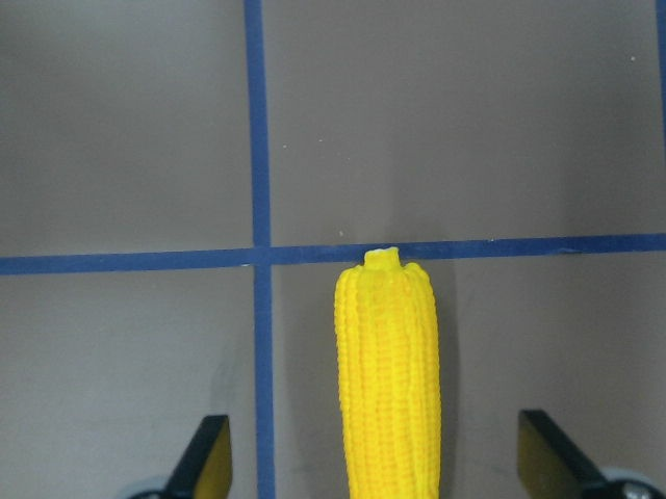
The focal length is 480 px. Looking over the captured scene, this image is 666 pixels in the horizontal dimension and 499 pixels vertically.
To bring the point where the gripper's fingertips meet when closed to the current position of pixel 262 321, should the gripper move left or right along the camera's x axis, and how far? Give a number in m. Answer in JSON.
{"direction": "left", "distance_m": 0.052}

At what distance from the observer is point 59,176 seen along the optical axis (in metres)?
0.270

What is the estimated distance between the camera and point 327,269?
10.65 inches

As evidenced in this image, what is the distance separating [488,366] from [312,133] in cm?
16.4

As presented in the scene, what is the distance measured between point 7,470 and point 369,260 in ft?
0.769

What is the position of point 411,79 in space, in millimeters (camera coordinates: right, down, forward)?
(43, -97, 272)

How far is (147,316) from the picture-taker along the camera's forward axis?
0.270 meters

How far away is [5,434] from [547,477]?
11.12 inches

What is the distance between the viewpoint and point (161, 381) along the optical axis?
0.883ft

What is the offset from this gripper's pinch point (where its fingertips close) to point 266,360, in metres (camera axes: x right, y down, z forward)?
(-0.050, 0.003, 0.109)

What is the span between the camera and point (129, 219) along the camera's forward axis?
10.64 inches

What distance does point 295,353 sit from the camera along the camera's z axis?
0.886 ft

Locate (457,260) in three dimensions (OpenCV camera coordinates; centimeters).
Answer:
(6.9, 0.5, 27.1)

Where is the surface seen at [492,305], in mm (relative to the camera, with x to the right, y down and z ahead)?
(89, 30, 271)

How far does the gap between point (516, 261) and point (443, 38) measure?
0.434ft

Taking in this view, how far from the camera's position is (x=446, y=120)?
272mm

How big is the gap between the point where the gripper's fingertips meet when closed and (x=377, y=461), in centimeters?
7.8

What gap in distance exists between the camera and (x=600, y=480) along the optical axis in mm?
110

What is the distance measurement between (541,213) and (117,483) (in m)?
0.282

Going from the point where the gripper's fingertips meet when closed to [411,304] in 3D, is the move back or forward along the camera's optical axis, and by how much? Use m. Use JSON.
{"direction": "forward", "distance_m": 0.068}

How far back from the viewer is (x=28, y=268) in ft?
0.885

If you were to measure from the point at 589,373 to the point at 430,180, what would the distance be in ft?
0.461
